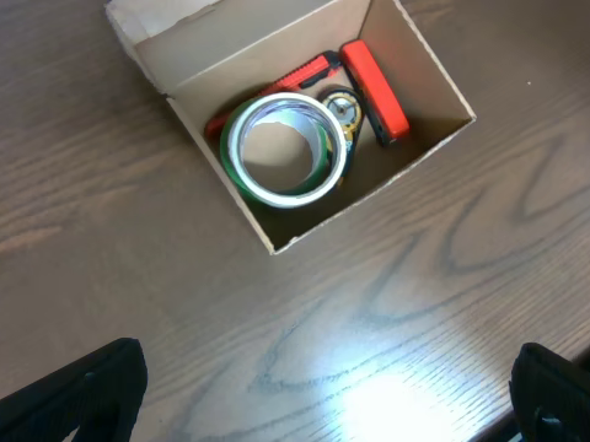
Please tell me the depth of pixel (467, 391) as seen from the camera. The camera sees pixel (467, 391) at a depth of 38cm.
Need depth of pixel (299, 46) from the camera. Pixel (299, 46) is at a depth of 33cm.
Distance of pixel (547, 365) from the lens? Pixel (547, 365) is at a depth of 8cm.
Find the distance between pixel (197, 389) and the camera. The depth of pixel (197, 389) is 36cm.
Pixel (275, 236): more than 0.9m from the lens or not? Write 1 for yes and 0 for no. 0
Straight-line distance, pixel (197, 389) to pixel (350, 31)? distance from pixel (197, 389) to pixel (350, 31) is roughly 35cm
